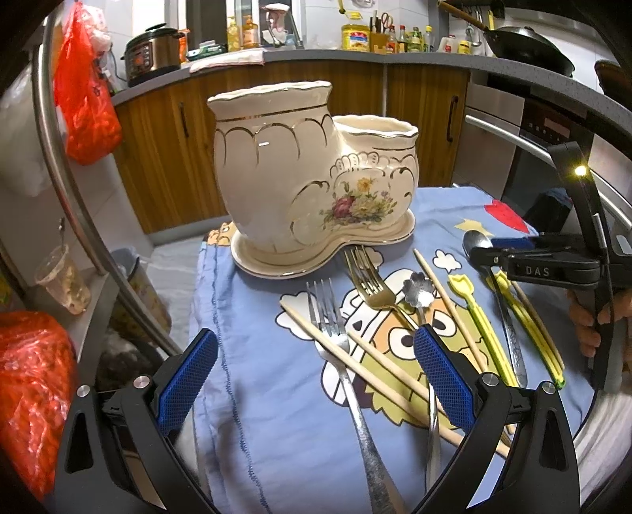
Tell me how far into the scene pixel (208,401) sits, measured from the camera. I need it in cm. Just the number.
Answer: 12.8
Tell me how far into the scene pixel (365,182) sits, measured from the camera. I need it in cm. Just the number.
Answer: 17.2
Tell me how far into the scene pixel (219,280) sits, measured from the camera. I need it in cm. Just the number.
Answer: 19.9
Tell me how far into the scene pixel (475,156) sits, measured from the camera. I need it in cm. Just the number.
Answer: 52.0
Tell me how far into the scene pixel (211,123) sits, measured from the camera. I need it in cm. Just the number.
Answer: 77.2
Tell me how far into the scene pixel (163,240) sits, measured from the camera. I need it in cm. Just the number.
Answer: 105.9
